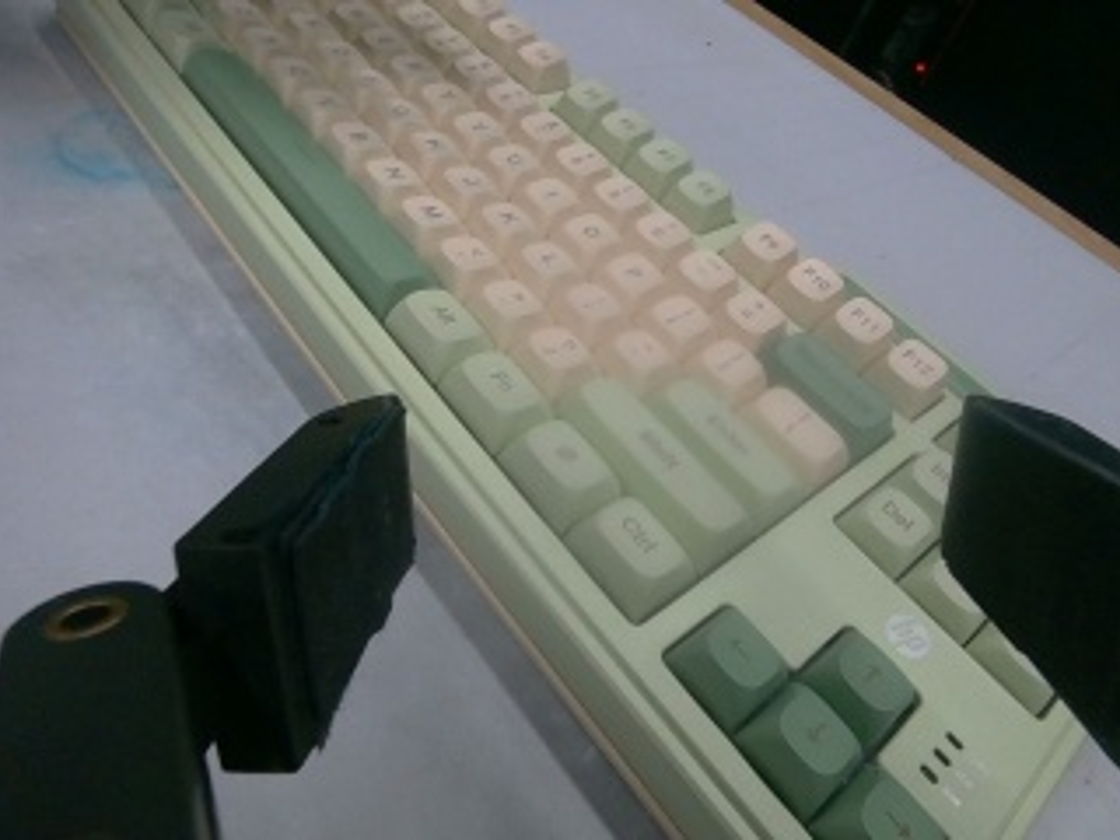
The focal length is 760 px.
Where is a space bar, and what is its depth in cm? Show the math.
Position in the image: (365, 246)
Endpoints: (280, 195), (326, 157)
Apparent size = √((326 - 280)² + (195 - 157)²) = 60 px
Physical size ≈ 1.6 cm
Distance from the camera = focal length × physical size / apparent size = 760 × 1.6 / 60 = 20.3 cm
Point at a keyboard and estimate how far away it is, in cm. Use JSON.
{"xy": [684, 407], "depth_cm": 17.9}
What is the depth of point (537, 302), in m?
0.19
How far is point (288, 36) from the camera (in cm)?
24.8
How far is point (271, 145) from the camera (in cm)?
20.4
